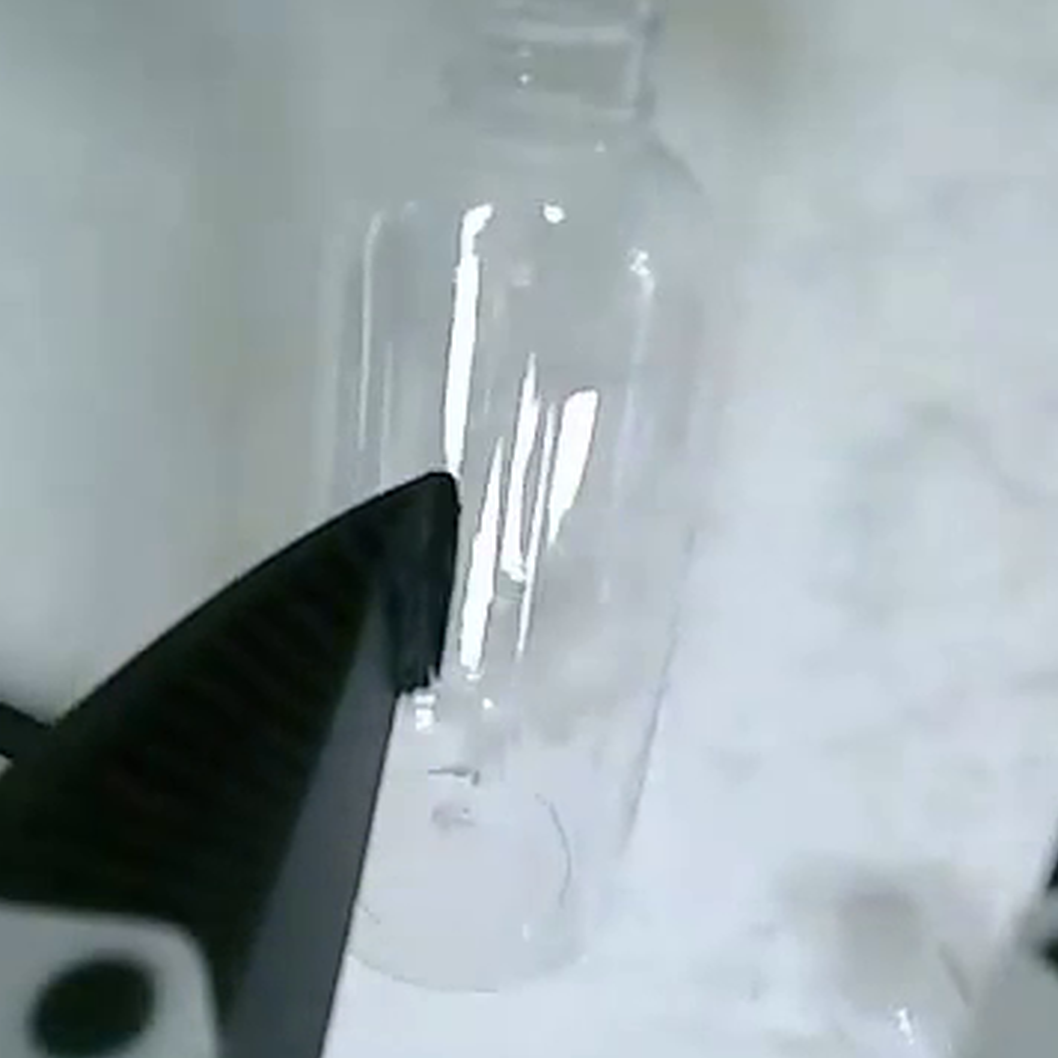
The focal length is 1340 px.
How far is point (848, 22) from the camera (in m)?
0.14
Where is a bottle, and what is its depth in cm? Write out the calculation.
Position in the image: (518, 352)
Endpoints: (335, 472), (691, 493)
Size in pixels = sqrt((691 - 335)**2 + (493 - 472)**2) = 357 px
True size ~ 4.6 cm
Distance from the camera = focal length * true size / size in pixels = 1340 * 4.6 / 357 = 17.3 cm
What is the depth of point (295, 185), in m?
0.15
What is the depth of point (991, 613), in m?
0.18
